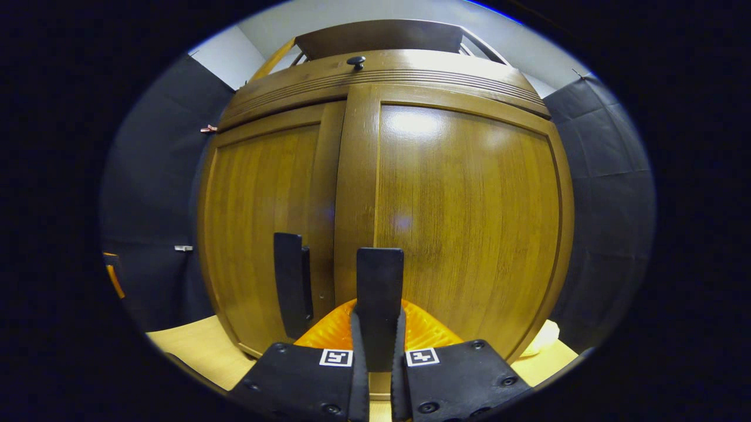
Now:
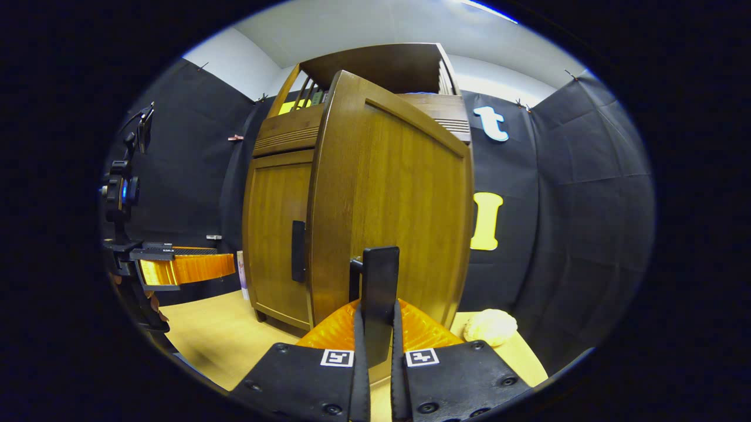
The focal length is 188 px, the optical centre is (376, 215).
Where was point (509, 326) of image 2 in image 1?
[553, 334]
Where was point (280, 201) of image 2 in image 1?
[251, 196]
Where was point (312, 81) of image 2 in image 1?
[306, 57]
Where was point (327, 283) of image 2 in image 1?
moved
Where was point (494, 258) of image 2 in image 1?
hidden
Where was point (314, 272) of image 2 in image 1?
moved
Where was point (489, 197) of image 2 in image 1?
hidden
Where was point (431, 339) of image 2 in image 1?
on the gripper
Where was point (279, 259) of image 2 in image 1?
[258, 299]
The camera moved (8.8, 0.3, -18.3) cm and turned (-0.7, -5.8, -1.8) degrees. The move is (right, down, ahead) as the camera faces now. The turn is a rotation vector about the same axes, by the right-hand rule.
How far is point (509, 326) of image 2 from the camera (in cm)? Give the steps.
In image 1: (553, 334)
Lens distortion: too large to triangulate
Depth: about 36.1 cm
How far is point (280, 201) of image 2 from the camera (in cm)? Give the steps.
In image 1: (251, 196)
Lens distortion: too large to triangulate
Depth: about 39.9 cm
